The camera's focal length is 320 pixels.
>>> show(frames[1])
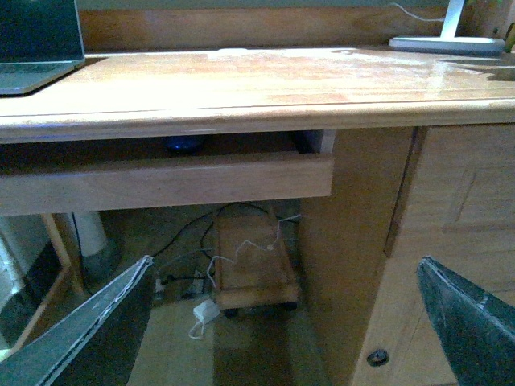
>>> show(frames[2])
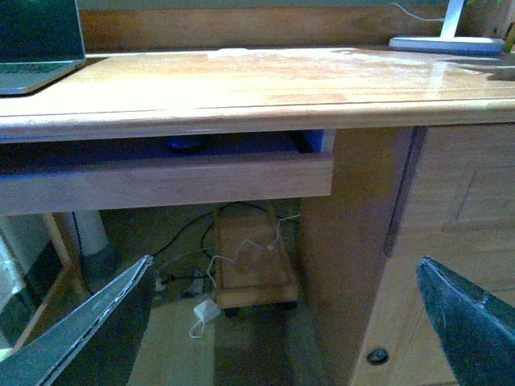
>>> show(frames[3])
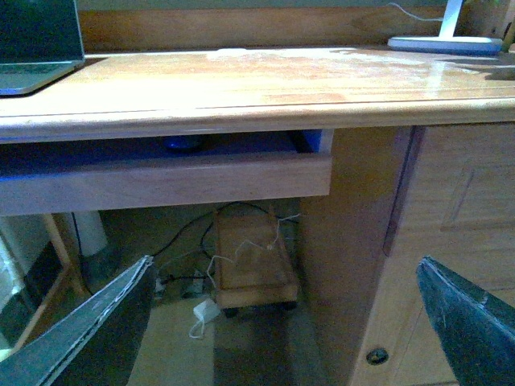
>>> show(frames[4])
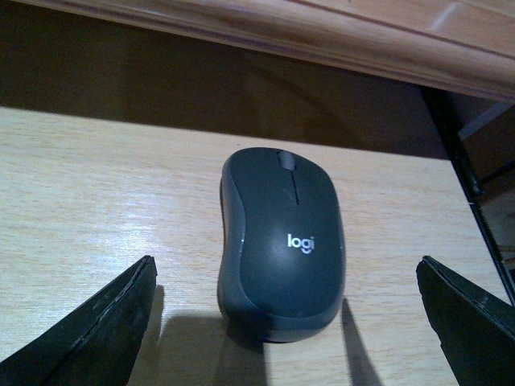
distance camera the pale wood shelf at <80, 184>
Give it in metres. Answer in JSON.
{"result_m": 0.143}

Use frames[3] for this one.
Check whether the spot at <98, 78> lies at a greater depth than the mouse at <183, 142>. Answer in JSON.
{"result": true}

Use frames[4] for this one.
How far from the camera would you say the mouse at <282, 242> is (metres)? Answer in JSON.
{"result_m": 0.121}

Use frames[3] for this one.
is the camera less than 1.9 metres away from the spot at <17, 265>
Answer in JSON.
{"result": true}

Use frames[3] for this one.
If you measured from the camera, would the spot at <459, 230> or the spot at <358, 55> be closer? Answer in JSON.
{"result": "spot at <459, 230>"}

